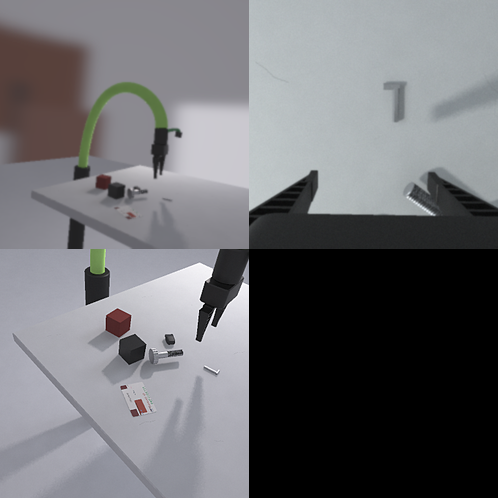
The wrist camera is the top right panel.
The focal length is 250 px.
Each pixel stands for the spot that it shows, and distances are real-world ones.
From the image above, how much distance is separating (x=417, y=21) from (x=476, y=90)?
0.284 ft

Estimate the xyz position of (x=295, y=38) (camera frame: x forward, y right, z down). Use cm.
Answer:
(22.8, -7.2, -8.0)

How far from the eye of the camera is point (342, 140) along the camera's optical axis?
24.5cm

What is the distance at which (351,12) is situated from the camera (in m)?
0.228

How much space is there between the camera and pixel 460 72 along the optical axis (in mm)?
242

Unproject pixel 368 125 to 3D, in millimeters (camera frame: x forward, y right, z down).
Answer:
(244, -5, 1)

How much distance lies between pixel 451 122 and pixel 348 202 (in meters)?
0.131

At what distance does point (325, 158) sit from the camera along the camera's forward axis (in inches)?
9.72

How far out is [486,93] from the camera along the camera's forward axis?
0.247 m

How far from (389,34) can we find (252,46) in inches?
5.02

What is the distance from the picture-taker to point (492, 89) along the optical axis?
247 millimetres

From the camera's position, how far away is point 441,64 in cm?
24.0

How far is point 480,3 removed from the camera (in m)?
0.234

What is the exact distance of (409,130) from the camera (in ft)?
0.813

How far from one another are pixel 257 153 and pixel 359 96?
0.380 feet

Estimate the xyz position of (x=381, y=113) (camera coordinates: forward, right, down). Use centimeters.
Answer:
(24.3, 0.8, -1.1)
